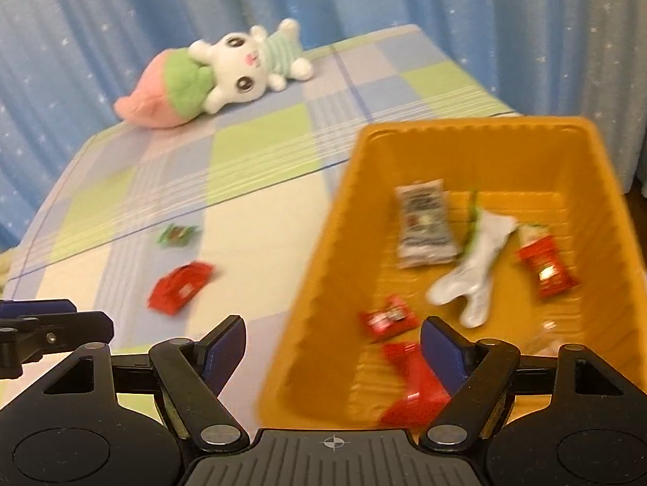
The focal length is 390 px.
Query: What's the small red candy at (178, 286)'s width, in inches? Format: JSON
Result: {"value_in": 1.3}
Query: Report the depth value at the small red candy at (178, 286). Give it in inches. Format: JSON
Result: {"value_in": 13.5}
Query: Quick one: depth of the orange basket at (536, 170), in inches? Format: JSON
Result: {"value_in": 12.2}
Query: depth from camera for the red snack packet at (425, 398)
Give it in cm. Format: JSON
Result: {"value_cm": 20.1}
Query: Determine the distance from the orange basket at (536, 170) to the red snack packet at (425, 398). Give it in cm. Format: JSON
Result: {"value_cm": 22.4}
